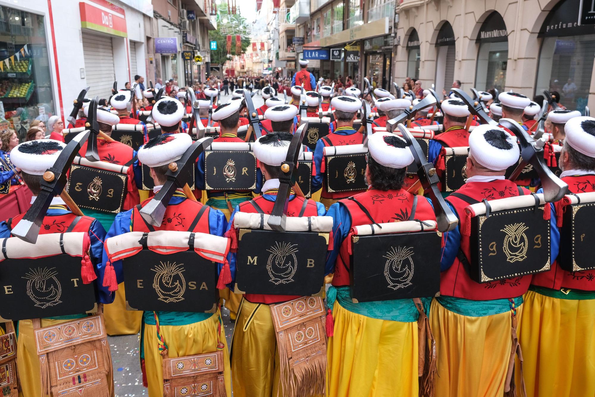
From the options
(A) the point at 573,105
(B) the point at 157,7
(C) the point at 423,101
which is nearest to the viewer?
(C) the point at 423,101

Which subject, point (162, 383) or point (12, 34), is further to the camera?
point (12, 34)

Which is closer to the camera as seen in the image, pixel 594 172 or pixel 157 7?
pixel 594 172

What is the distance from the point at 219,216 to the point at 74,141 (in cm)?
81

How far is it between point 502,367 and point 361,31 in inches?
898

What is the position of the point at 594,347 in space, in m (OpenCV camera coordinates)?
(1.85, 0.92, 2.79)

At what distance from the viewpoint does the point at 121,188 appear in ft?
12.1

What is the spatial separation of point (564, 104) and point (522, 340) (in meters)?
9.54

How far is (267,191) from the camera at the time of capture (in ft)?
8.32

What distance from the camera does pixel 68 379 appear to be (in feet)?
8.05

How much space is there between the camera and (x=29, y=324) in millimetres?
2467

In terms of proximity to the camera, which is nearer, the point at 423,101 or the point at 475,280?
the point at 475,280

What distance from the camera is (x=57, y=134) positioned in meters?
5.82

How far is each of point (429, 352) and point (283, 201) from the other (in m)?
1.32

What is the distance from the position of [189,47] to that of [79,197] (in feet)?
111

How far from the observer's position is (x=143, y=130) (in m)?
5.64

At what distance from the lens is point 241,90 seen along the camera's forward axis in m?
7.20

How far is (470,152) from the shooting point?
2.64 m

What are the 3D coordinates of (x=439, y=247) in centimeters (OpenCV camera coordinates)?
(76, 26, 242)

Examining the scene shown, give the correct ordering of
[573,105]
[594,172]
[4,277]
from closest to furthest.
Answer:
[4,277]
[594,172]
[573,105]

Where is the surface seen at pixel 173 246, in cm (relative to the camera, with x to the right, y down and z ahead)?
(-62, 24, 225)

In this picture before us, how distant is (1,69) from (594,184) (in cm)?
912

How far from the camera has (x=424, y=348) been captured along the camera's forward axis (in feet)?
8.79
